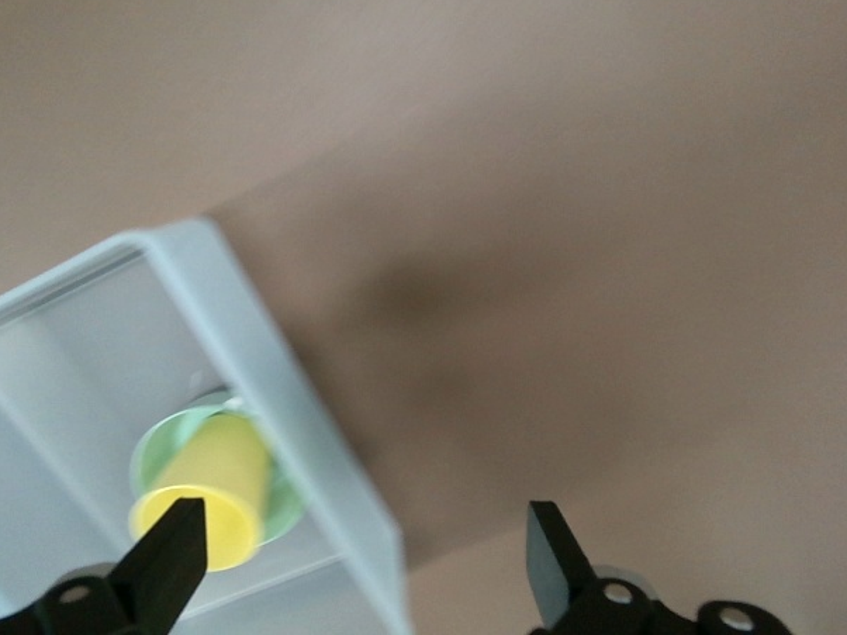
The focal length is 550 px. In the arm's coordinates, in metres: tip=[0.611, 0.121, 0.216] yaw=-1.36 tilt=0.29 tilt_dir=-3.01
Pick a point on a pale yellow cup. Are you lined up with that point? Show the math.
Pale yellow cup: pixel (223, 465)
Where the gripper would land: (394, 275)
Error right in the picture: about -0.097 m
Error up in the picture: about -0.081 m
Picture right, in the arm's axes = (cos(yaw), sin(yaw)) = (cos(-1.36), sin(-1.36)) = (0.209, -0.978)
Picture up, in the arm's axes = (-sin(yaw), cos(yaw)) = (0.978, 0.209)
Move = error right * picture right + error up * picture up = -0.097 * (0.209, -0.978) + (-0.081) * (0.978, 0.209) = (-0.099, 0.078) m
New position = tip + move = (0.611, 0.121) + (-0.099, 0.078) = (0.512, 0.199) m
Length of the move = sqrt((-0.099)^2 + 0.078^2) = 0.126 m
Lined up (within 0.02 m)? 0.126 >= 0.02, so no
